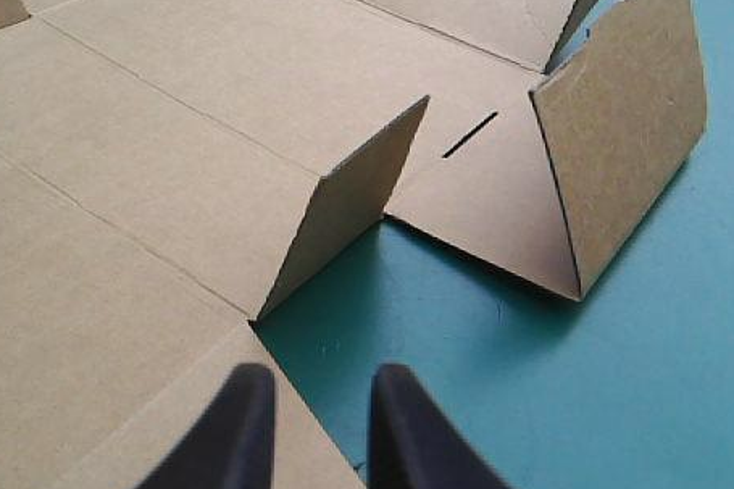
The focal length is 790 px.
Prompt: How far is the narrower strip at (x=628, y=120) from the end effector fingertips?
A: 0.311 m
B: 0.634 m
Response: A

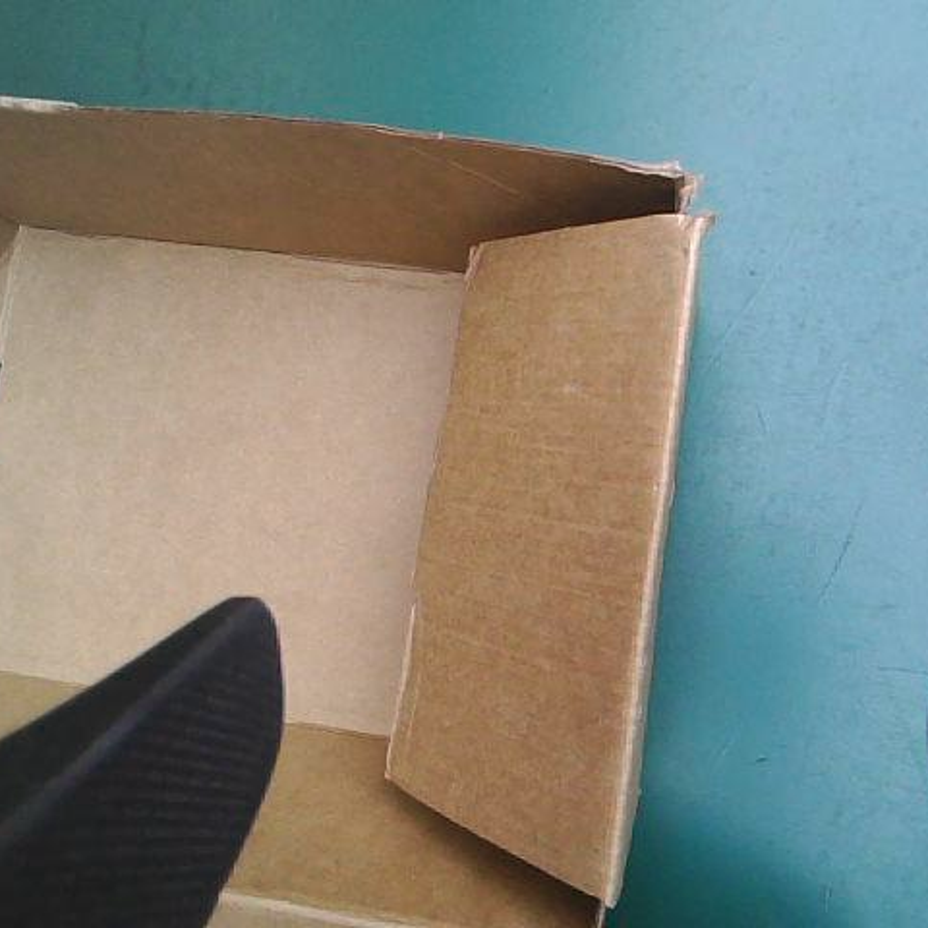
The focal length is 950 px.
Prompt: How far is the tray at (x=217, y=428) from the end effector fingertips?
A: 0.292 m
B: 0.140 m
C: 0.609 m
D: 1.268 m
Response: A

